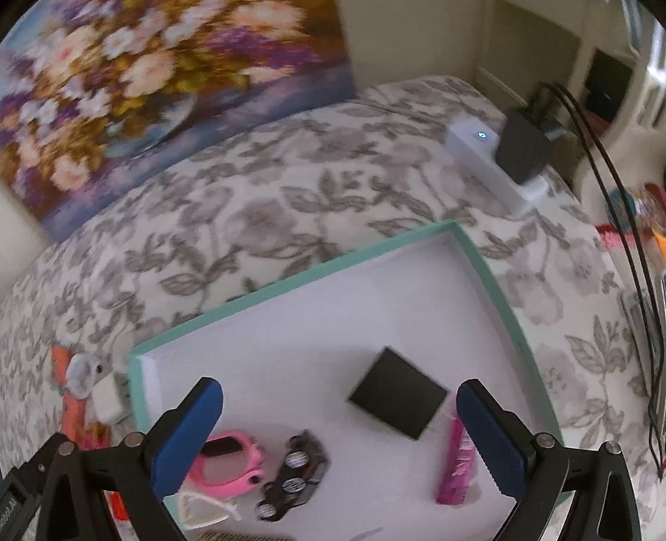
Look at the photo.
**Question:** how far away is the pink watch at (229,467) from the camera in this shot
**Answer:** Roughly 16.3 centimeters.

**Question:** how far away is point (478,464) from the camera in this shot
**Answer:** Roughly 14.0 centimeters.

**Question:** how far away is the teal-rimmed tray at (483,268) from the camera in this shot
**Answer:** Roughly 18.0 centimeters.

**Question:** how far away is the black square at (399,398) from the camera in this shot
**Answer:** Roughly 14.8 centimeters.

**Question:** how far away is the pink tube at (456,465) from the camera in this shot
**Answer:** Roughly 13.6 centimeters.

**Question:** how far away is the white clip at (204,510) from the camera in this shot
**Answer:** Roughly 14.8 centimeters.

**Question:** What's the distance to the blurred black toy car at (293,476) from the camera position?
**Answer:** I'd estimate 13.2 centimeters.

